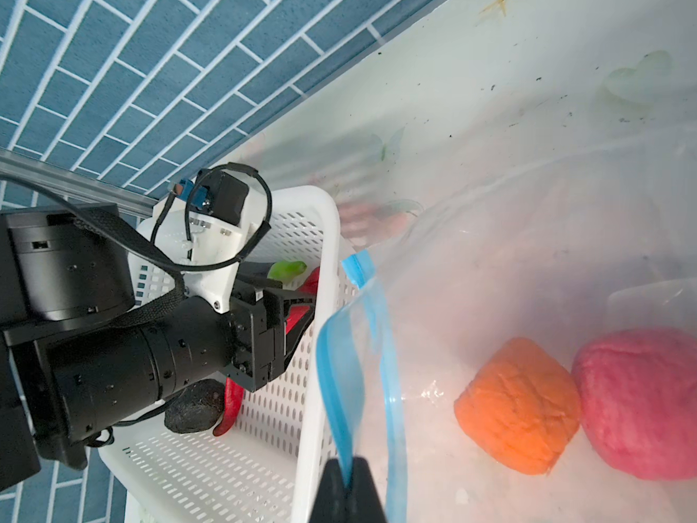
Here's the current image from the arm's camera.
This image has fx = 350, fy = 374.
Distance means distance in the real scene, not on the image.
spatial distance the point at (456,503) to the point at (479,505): 1.6 cm
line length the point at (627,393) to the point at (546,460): 5.2 cm
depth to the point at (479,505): 24.4 cm
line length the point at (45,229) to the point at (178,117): 40.1 cm
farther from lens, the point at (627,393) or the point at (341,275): the point at (341,275)
